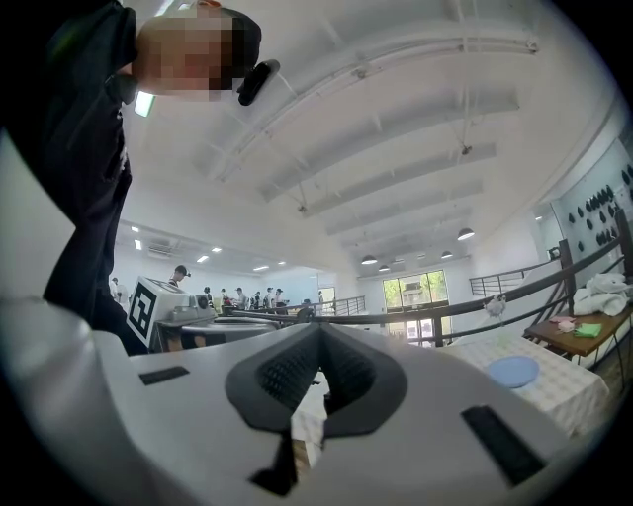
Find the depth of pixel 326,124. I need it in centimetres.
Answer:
195.1
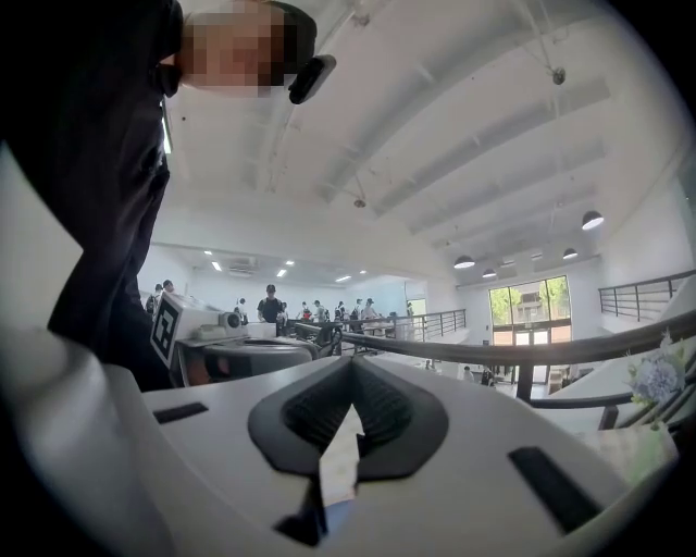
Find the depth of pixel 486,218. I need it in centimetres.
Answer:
348.7
